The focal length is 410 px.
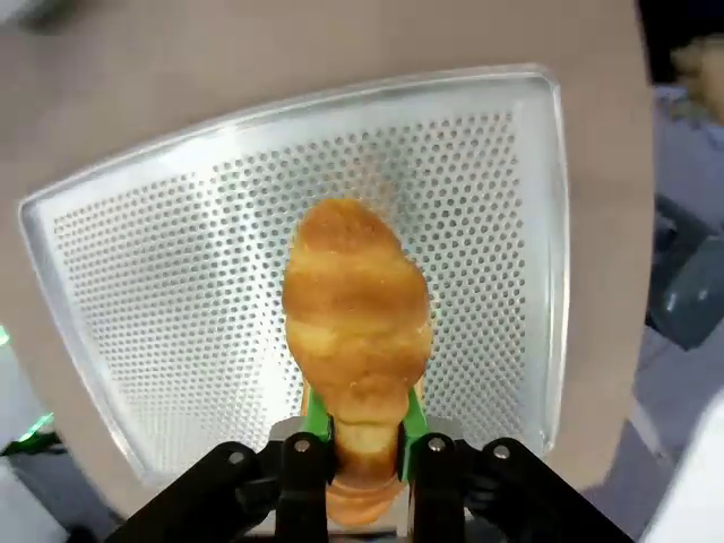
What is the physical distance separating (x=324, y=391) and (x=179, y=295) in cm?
21.4

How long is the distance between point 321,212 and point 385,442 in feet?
0.23

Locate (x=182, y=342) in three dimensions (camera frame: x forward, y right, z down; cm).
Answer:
(29.8, -14.1, 4.9)

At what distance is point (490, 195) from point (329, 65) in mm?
128

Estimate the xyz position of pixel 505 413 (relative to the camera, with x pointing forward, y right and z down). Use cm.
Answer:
(31.9, 11.8, 11.2)

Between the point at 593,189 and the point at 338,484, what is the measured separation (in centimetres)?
24.5

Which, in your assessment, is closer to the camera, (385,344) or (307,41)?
(385,344)

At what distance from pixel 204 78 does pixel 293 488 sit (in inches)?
9.43

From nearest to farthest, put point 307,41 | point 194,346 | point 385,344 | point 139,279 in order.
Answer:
point 385,344 → point 307,41 → point 139,279 → point 194,346

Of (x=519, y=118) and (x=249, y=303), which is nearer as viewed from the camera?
(x=519, y=118)

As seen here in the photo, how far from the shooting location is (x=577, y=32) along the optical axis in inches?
8.15

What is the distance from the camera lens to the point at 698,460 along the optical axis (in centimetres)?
36.5

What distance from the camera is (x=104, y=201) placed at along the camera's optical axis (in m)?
0.26

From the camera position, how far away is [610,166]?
0.24 metres

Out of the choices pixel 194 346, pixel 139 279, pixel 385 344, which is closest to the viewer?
pixel 385 344

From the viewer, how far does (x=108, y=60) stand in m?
0.22

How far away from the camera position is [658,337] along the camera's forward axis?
4.157ft

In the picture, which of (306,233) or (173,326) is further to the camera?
(173,326)

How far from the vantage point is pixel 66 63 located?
21.5 centimetres

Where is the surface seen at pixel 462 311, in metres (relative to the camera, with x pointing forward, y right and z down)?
(0.283, 0.069, 0.023)

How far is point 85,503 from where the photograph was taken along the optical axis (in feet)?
5.33

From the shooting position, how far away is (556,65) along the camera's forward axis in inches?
8.55

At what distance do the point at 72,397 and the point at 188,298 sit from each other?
201 millimetres
